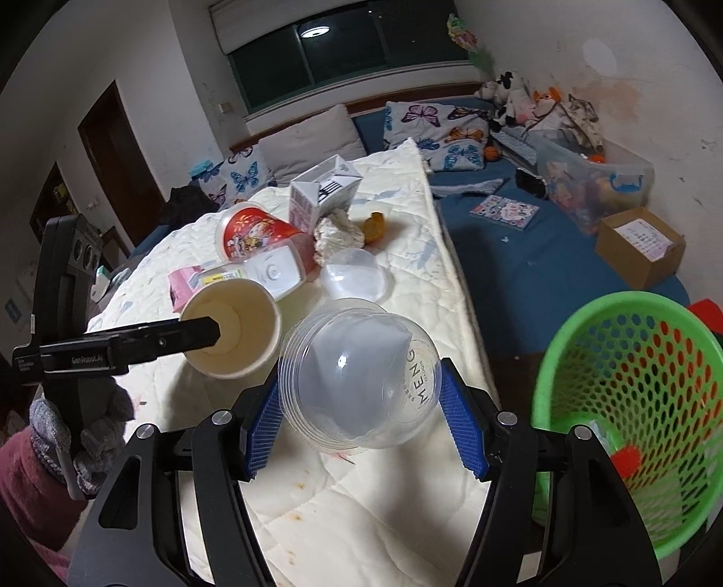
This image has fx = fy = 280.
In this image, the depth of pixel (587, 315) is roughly 20 cm.
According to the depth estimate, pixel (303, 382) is 10 cm from the camera.
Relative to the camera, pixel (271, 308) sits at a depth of 18 cm.
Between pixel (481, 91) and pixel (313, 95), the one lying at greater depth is pixel (313, 95).
